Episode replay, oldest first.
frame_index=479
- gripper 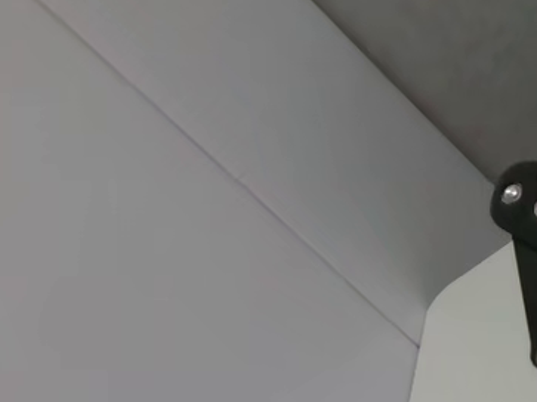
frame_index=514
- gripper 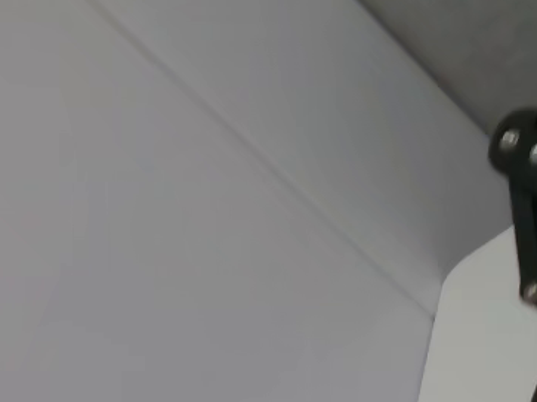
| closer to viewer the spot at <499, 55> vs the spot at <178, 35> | The spot at <178, 35> |
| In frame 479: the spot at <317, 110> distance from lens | 30 in |
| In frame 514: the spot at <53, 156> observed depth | 21 in |
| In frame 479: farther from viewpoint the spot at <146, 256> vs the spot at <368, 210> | The spot at <368, 210> |
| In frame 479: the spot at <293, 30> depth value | 31 in |
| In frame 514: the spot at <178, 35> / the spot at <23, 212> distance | 8 in |
